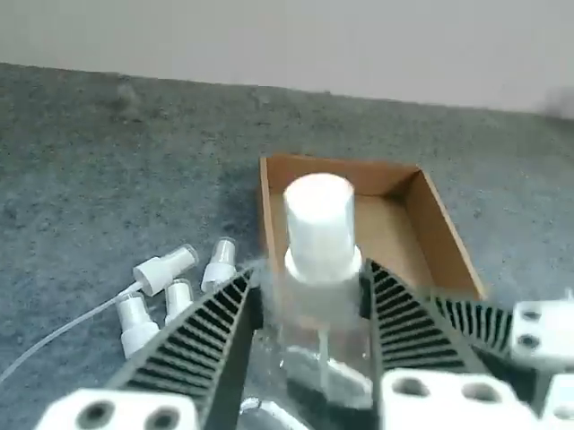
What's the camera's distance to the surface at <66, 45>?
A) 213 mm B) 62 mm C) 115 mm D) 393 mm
D
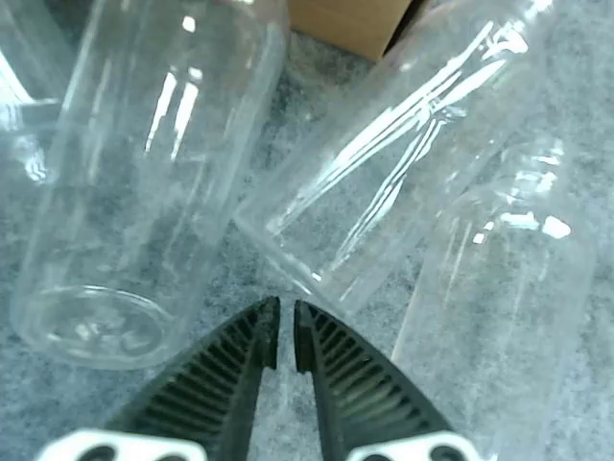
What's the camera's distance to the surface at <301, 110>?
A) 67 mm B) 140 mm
B
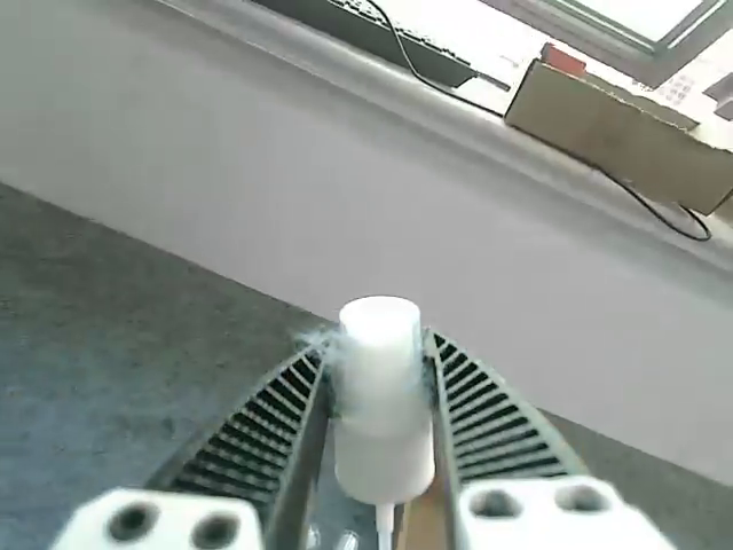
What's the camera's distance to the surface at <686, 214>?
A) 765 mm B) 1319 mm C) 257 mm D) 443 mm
D
